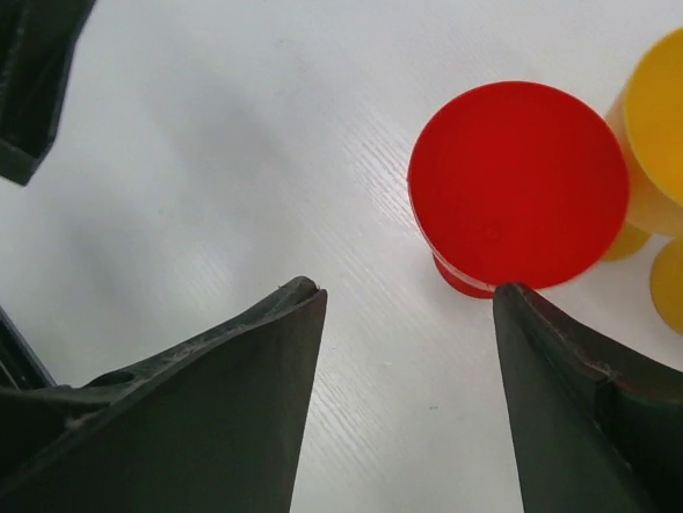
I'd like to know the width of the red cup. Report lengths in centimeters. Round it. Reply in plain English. Around 8cm across.
